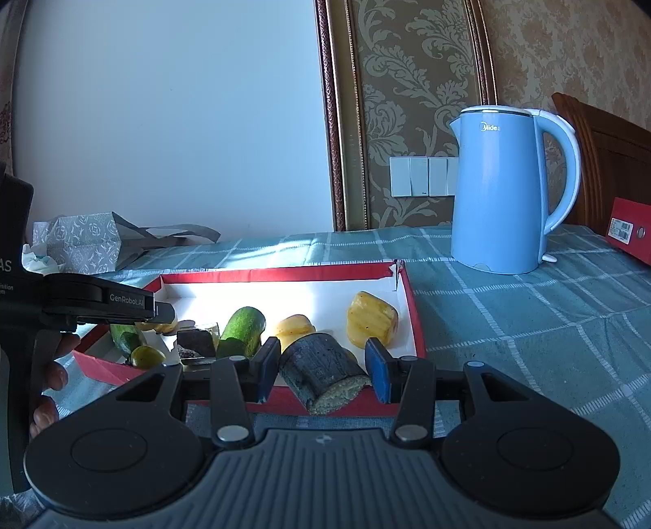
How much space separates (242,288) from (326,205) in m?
0.383

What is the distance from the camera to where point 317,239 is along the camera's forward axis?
1.910 ft

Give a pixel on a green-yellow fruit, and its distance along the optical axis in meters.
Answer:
[147, 356], 0.209 meters

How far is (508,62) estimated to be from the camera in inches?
21.58

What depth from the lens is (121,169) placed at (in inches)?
27.89

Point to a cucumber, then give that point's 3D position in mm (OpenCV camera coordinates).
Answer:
(243, 331), at (-65, 50, 243)

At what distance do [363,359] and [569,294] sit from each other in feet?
0.939

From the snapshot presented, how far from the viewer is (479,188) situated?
368 mm

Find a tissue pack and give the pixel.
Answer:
[41,254]

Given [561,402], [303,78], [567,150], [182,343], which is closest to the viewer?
[561,402]

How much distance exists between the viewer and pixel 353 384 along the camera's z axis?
119 millimetres

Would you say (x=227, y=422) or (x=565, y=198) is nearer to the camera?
(x=227, y=422)

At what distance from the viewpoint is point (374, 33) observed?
20.31 inches

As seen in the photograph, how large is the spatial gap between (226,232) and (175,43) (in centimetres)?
56.1

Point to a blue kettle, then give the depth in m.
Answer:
(507, 191), 0.343 m

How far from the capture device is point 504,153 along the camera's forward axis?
0.328 metres

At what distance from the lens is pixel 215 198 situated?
718mm

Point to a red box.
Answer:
(629, 232)

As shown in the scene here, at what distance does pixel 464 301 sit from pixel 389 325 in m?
0.132

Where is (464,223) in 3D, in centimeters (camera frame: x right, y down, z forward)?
(20.4, -6.8, 40.2)

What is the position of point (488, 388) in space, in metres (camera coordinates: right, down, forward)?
(0.049, 0.035, 0.075)

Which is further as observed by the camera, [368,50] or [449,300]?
[368,50]
